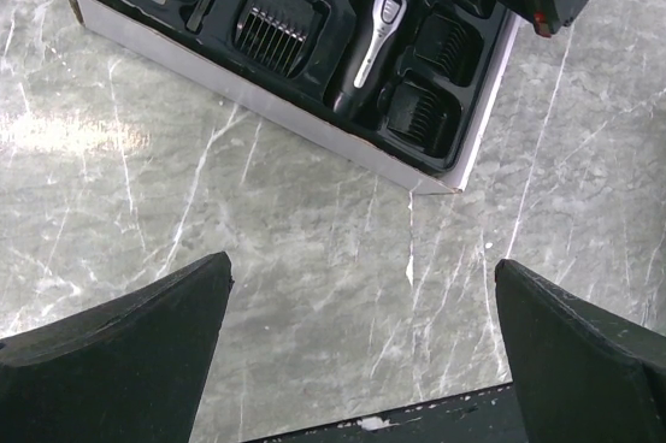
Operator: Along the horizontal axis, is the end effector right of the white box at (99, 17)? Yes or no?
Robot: yes
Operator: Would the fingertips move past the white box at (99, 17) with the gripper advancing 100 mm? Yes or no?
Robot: no
